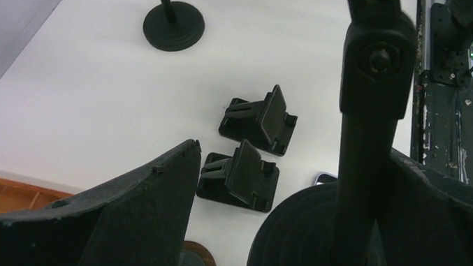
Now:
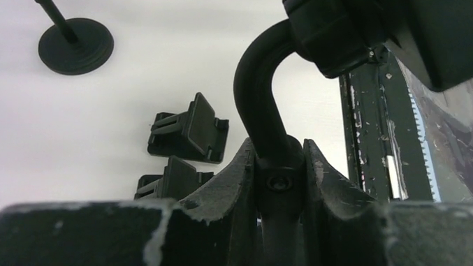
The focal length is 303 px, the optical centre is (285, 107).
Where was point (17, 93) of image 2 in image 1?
[120, 60]
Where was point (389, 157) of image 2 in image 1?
hidden
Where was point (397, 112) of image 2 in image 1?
[472, 141]
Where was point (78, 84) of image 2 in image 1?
[169, 60]
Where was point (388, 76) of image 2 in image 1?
[467, 102]
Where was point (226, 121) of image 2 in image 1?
[295, 118]
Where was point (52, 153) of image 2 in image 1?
[139, 116]
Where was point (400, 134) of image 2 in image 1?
[471, 165]
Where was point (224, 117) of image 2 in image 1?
[293, 113]
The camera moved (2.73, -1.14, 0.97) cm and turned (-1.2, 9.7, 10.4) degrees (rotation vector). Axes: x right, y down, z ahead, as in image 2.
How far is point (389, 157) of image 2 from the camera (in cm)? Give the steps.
Same point in image 1: hidden, so can't triangulate
Depth: about 50.3 cm
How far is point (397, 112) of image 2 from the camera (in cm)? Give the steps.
Same point in image 1: (472, 141)
Lens distortion: small
Without the rotation = (472, 141) rotated by (1.2, -9.7, -10.4) degrees = (410, 105)
Disparity in x = 410 - 397 = 13 px
Pixels from centre = 410 - 285 = 125 px
Depth = (focal length * move right - pixels from centre * move ahead) / disparity = (303 * 2.73 - 125 * 0.97) / 13 = (827.19 - 121.25) / 13 = 705.94 / 13 = 54.3 cm
